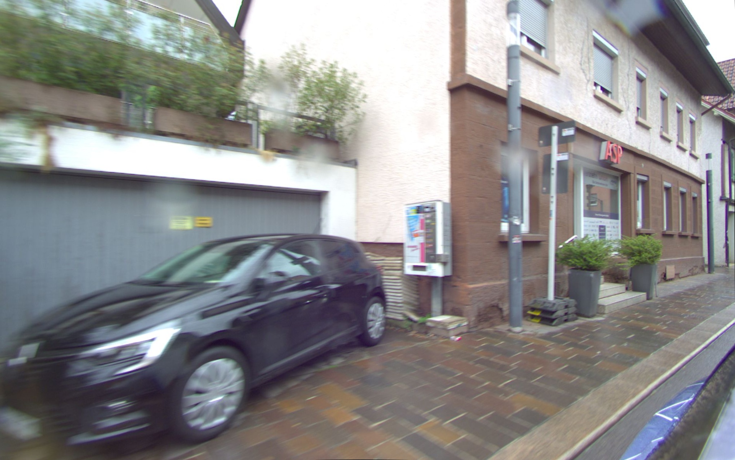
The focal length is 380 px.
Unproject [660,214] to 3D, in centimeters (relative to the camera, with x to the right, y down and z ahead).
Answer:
(863, -32, 1103)

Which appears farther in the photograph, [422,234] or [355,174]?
[355,174]

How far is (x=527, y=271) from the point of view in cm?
640

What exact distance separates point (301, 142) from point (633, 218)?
8.70 m

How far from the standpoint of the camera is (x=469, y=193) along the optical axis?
546 cm

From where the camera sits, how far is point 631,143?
9.52 metres

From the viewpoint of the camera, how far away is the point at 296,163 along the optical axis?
6.64 metres

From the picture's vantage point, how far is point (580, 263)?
6403mm

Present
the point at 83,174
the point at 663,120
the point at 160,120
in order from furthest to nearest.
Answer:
the point at 663,120 → the point at 160,120 → the point at 83,174

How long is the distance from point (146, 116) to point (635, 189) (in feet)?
36.7

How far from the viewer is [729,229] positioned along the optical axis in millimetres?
17669

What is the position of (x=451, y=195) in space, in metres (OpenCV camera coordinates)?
(1.32, -0.43, 5.65)

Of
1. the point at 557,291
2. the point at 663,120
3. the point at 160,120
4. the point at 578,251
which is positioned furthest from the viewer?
the point at 663,120

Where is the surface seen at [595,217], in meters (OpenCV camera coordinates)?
(5.36, -0.18, 8.76)

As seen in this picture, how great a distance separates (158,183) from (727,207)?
76.8 ft

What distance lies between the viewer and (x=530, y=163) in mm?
6872

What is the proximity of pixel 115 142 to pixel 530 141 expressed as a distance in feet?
20.8

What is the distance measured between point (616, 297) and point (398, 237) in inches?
166

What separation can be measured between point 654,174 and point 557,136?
6922 millimetres

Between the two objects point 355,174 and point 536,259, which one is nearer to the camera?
point 536,259

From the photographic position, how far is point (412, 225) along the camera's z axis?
5.65 metres

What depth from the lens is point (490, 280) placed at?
18.7 feet
